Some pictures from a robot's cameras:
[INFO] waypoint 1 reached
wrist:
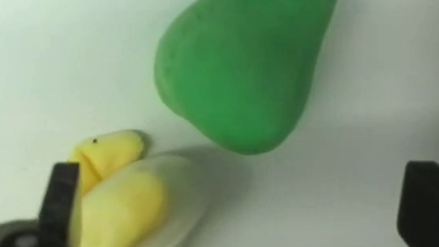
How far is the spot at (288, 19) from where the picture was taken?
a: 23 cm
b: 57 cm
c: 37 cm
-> a
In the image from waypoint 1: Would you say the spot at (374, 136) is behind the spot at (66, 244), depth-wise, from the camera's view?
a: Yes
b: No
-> a
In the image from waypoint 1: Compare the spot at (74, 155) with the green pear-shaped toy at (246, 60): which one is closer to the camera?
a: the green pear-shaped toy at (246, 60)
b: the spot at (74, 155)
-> a
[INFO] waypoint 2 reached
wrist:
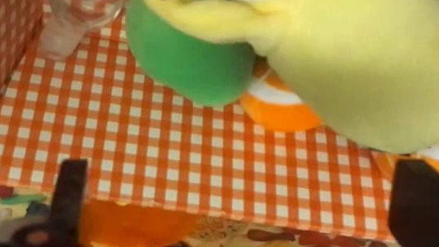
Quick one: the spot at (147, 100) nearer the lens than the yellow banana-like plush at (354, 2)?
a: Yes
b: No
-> b
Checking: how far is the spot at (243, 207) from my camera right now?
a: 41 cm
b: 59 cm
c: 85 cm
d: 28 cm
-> d
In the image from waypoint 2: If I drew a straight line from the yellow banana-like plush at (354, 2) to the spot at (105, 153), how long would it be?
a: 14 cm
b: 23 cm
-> a
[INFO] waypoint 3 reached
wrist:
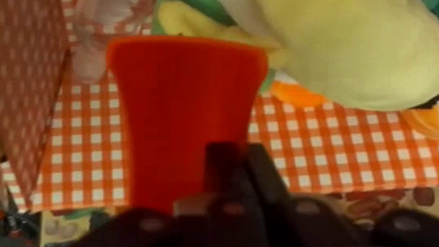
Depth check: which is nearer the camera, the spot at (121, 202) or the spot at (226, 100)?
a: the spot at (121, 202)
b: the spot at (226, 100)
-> b
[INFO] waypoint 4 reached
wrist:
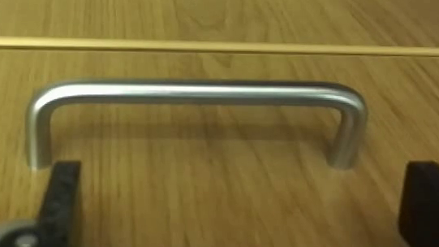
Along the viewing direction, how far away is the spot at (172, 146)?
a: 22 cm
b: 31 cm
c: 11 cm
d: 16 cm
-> a
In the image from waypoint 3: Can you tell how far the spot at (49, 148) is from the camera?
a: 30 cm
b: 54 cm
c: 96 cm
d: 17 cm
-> a
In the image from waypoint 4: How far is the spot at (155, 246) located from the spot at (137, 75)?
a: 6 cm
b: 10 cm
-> b
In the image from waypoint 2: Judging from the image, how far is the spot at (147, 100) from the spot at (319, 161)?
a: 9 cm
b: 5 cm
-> a
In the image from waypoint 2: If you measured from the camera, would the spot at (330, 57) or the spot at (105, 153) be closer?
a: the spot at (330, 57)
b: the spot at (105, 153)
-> a
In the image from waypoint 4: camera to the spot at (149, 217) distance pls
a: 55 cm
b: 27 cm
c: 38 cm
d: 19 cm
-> d
